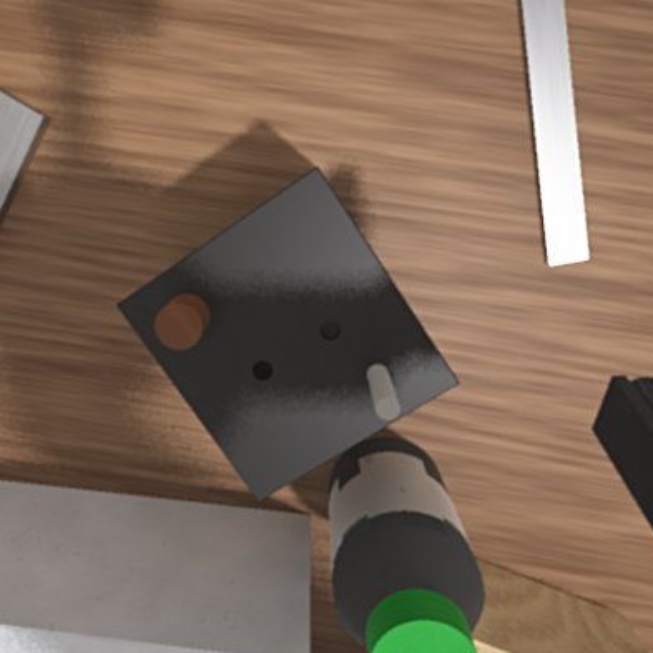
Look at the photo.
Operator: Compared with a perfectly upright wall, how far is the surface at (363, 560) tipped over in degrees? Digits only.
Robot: 30
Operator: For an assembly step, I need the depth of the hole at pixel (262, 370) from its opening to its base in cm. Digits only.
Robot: 1
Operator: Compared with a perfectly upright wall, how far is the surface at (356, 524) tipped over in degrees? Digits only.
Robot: 0
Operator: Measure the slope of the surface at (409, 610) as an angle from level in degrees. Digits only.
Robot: 90
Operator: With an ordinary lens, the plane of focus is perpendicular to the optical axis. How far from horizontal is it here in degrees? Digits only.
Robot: 14
